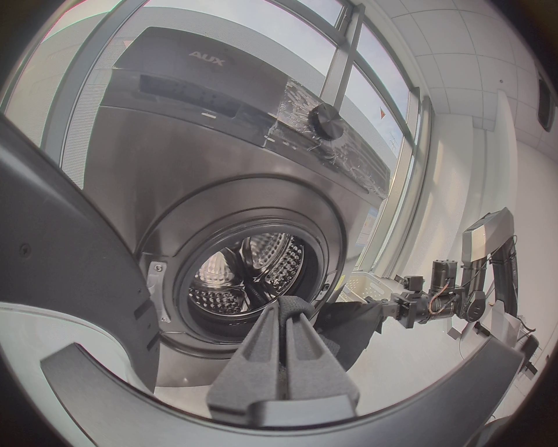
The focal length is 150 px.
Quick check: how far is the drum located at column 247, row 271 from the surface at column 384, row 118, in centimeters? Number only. 194.0
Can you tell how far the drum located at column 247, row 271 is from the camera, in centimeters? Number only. 62.0
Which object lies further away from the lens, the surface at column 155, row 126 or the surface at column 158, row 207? surface at column 158, row 207
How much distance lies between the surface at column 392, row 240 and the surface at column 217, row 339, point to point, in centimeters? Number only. 227.5
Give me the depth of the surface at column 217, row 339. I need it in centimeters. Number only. 27.2
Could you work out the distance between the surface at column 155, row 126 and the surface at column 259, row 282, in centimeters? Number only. 62.9
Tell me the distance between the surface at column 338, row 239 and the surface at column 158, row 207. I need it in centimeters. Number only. 34.7
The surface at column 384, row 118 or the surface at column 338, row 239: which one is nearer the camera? surface at column 338, row 239
